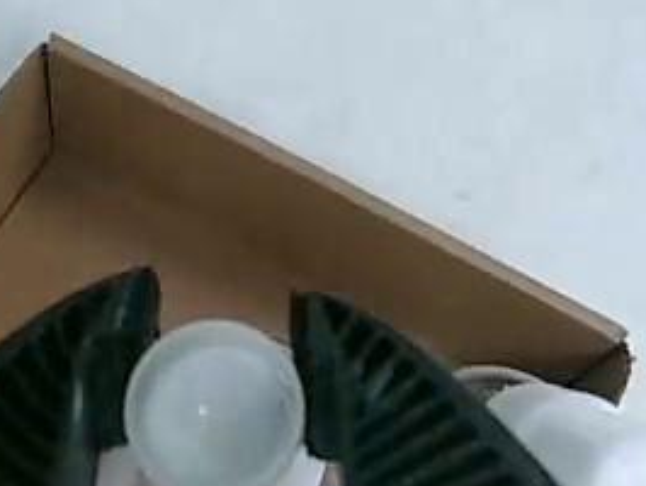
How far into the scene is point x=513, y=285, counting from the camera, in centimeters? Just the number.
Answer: 27
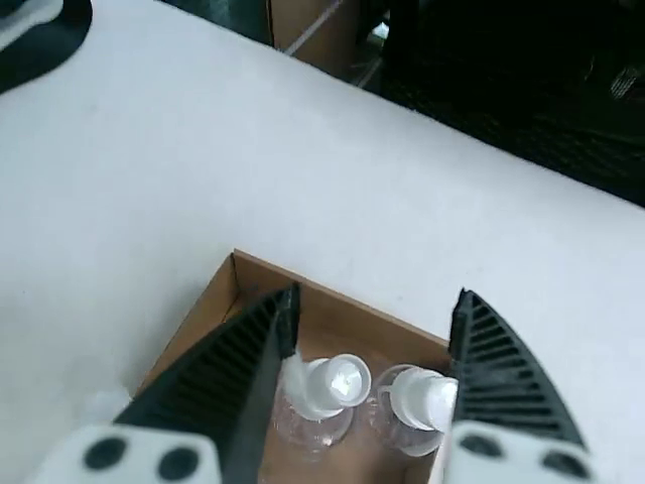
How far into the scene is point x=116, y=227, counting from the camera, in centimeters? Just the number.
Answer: 40
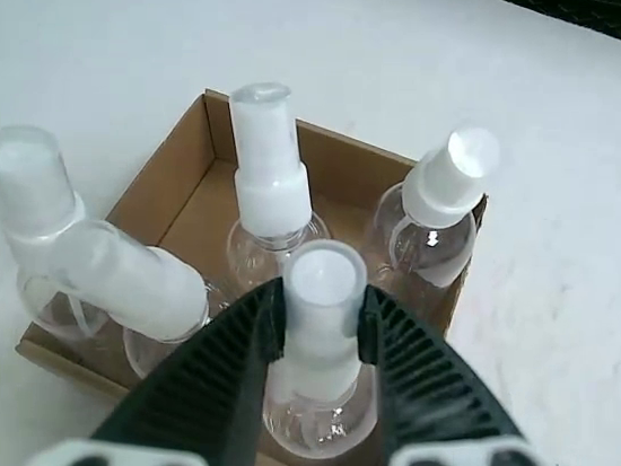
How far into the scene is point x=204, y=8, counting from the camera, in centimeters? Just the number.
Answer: 42
